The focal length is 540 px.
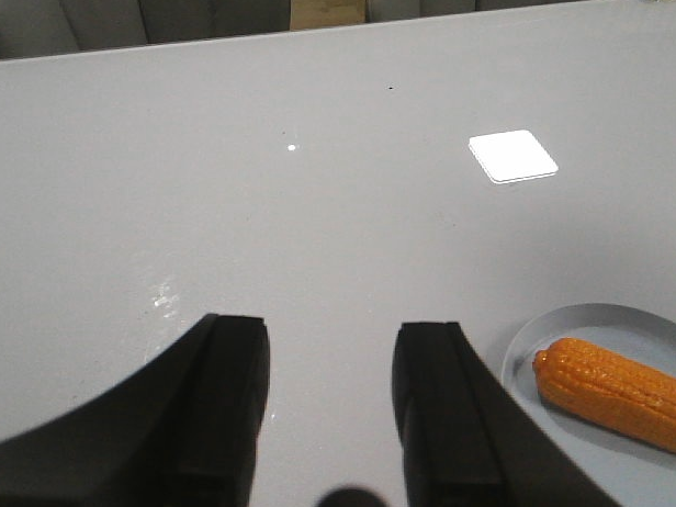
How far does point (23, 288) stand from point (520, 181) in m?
0.482

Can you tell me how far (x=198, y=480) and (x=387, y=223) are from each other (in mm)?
452

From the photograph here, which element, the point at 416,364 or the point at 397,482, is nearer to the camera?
the point at 416,364

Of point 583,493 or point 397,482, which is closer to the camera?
point 583,493

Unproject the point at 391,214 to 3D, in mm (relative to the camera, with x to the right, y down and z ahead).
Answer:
(53, -38, 529)

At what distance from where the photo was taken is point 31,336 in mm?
434

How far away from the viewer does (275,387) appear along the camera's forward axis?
0.402 m

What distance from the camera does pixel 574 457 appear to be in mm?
367

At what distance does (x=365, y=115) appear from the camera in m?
0.648

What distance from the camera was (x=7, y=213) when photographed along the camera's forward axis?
53.1 cm

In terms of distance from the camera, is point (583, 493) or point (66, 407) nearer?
point (583, 493)

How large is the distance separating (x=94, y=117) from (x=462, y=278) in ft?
1.550

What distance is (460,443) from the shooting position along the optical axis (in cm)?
8.0

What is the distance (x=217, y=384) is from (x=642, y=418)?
1.166ft

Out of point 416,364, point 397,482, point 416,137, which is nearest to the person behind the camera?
point 416,364

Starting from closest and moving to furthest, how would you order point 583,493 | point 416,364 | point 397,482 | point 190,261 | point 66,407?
1. point 583,493
2. point 416,364
3. point 397,482
4. point 66,407
5. point 190,261

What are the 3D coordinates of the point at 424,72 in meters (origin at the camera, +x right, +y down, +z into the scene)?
(0.116, -0.243, 0.719)

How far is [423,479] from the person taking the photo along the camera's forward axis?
8.0 centimetres

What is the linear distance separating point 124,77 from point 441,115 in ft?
1.369

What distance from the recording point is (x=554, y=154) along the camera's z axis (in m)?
0.595

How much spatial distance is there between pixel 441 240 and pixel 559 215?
0.124 meters

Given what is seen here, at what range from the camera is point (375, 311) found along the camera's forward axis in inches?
17.68

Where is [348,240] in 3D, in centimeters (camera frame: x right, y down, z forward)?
(1.0, -1.2, 50.5)
